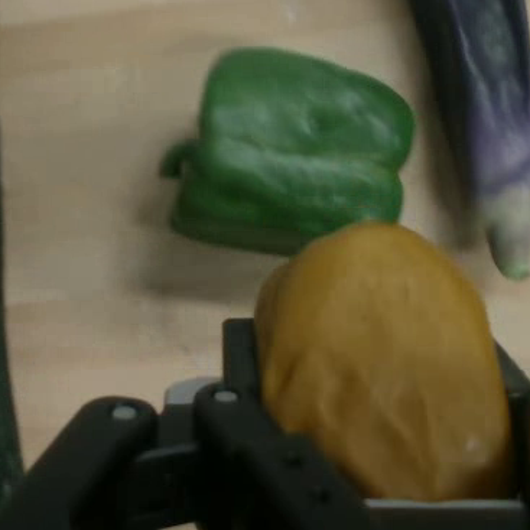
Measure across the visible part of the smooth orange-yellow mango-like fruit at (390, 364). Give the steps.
Real size ≈ 4.0 cm
Edge pixels: (260, 377), (498, 354)
Size in pixels = √((498 − 260)² + (377 − 354)²) = 239 px
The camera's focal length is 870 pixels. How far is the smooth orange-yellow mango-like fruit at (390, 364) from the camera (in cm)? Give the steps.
Depth = focal length × real size ÷ size in pixels = 870 × 4.0 ÷ 239 = 14.6 cm
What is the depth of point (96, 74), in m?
0.361
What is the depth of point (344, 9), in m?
0.363
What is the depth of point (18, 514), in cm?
10.4
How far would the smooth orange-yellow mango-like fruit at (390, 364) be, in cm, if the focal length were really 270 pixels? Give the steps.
Depth = focal length × real size ÷ size in pixels = 270 × 4.0 ÷ 239 = 4.5 cm
